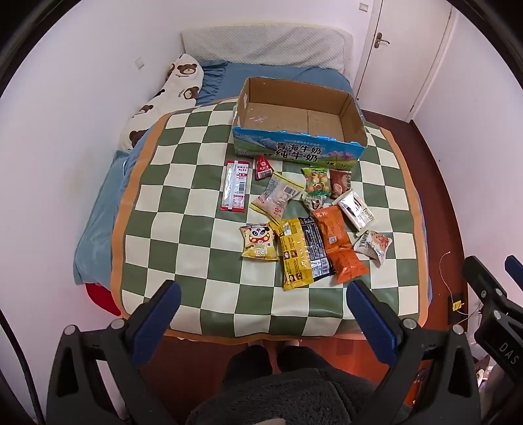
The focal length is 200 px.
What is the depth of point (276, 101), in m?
0.571
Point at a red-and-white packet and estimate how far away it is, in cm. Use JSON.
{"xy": [233, 201], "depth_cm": 47.8}
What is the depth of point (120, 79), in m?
0.723
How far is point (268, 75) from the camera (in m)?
1.293
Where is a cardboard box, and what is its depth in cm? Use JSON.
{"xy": [295, 121], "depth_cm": 56.8}
